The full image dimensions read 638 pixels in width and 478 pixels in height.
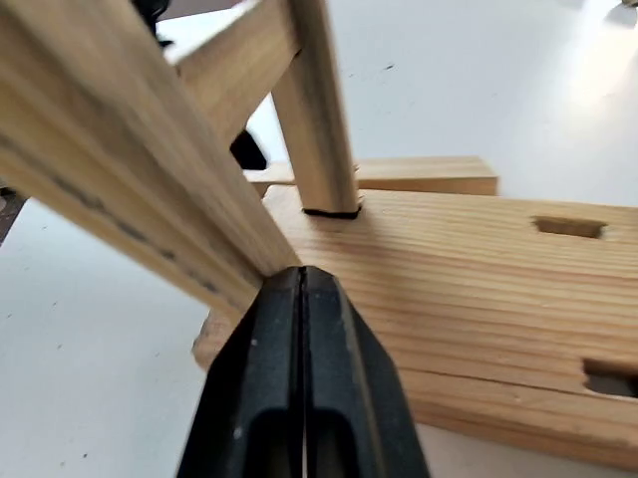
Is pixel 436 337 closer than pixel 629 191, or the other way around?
pixel 436 337

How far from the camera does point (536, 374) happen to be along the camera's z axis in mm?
107

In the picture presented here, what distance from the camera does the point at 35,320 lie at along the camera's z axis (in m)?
0.188

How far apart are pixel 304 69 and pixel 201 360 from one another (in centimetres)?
13.2

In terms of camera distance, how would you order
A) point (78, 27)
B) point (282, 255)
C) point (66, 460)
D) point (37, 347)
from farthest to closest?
point (37, 347)
point (66, 460)
point (282, 255)
point (78, 27)

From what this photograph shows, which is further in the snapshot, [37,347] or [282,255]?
[37,347]

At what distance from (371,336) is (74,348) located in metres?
0.186

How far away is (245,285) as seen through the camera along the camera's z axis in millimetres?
89

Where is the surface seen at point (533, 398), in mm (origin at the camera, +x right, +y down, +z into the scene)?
(76, 49, 103)

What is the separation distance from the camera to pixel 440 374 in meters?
0.110

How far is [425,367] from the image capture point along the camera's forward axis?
0.112 m

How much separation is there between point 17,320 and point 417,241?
9.74 inches

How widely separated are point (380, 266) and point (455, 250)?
3.8 cm

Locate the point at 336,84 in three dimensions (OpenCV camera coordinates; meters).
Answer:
(0.012, -0.076, 0.134)

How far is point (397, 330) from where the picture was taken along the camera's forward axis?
0.403ft

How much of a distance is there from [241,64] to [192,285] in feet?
0.214

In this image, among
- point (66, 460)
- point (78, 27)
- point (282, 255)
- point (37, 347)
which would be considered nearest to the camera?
point (78, 27)

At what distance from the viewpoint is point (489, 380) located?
0.107 meters

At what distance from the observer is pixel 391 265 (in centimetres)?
14.8

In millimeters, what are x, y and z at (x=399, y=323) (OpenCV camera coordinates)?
(37, 28, 125)

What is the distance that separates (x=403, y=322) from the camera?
0.125 metres

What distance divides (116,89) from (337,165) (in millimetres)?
114

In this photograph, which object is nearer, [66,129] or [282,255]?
[66,129]
